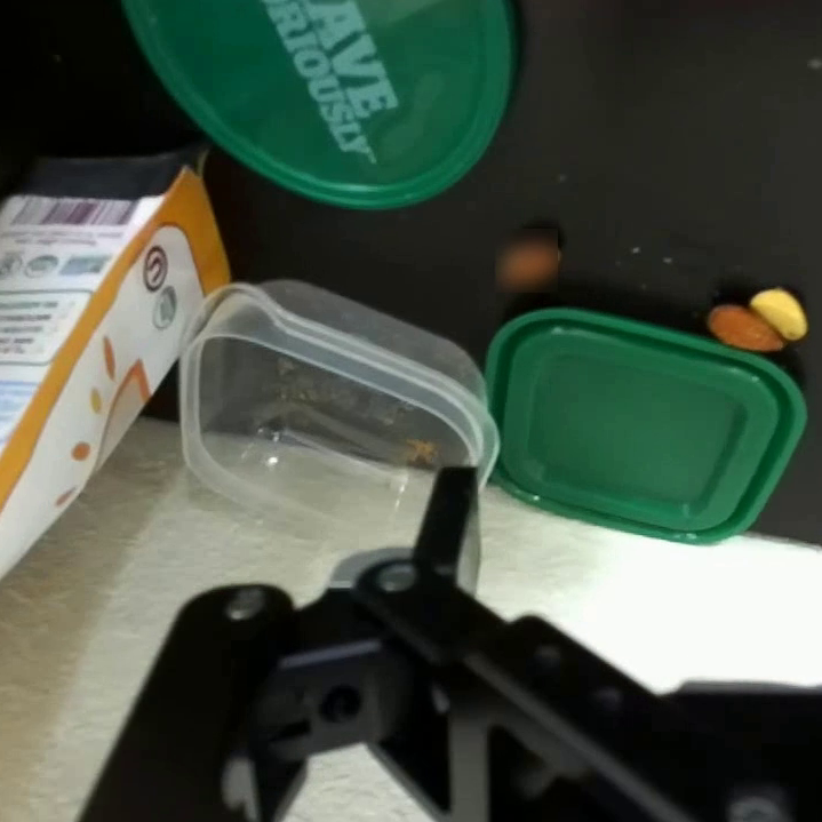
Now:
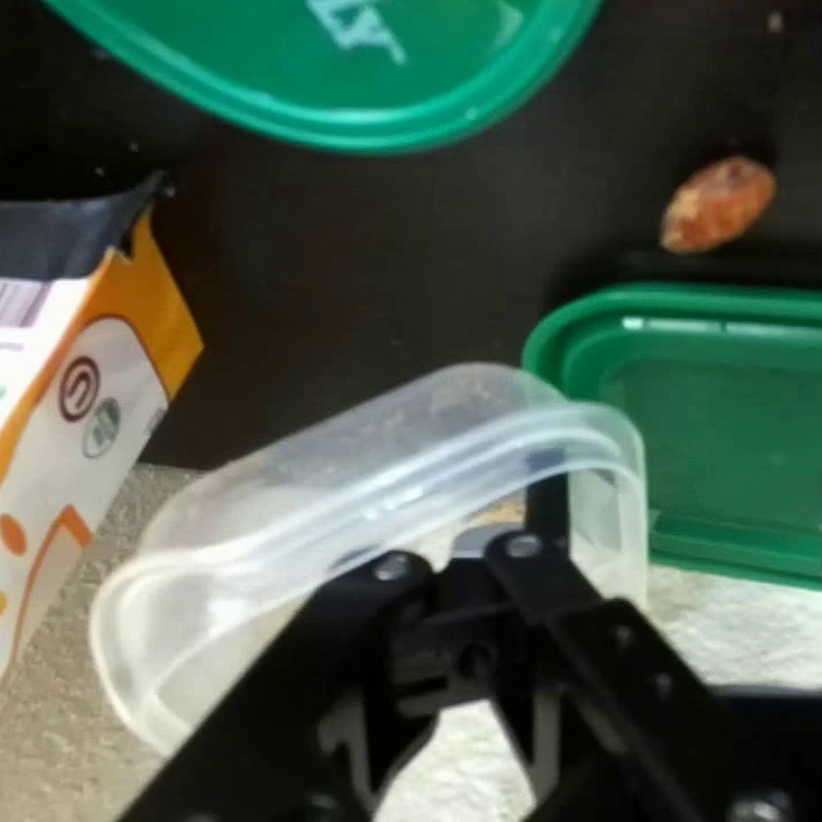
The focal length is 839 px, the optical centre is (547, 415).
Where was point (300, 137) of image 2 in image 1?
[304, 191]
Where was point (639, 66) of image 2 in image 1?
[498, 185]
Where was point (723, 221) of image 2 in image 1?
[533, 270]
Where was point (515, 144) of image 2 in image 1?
[426, 213]
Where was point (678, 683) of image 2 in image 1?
on the gripper
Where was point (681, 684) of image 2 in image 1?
on the gripper
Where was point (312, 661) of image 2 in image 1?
on the gripper
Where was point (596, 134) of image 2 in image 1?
[472, 215]
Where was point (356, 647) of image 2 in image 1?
on the gripper
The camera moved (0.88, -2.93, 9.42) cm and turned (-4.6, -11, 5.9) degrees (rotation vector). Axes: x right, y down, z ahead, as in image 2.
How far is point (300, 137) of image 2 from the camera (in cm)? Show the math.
Same point in image 1: (304, 191)
Lens distortion: small
Corrected for the turn = (304, 191) rotated by (4.6, 11, -5.9) degrees = (443, 145)
Disparity in x = 443 - 300 = 143 px
Pixels from centre = 443 - 547 = -104 px
Depth = (focal length × move right - pixels from centre × move ahead) / disparity = (839 × 0.88 - (-104) × 9.42) / 143 = (738.32 - (-979.68)) / 143 = 1718 / 143 = 12.0 cm
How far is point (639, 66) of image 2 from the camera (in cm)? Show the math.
Same point in image 1: (498, 185)
Lens distortion: small
Corrected for the turn = (498, 185) rotated by (4.6, 11, -5.9) degrees = (633, 108)
Disparity in y = 108 - 66 = 42 px
Pixels from centre = 108 - 415 = -307 px
Depth = (focal length × move down - pixels from centre × move ahead) / disparity = (839 × (-2.93) - (-307) × 9.42) / 42 = (-2458.27 - (-2891.94)) / 42 = 433.67 / 42 = 10.3 cm
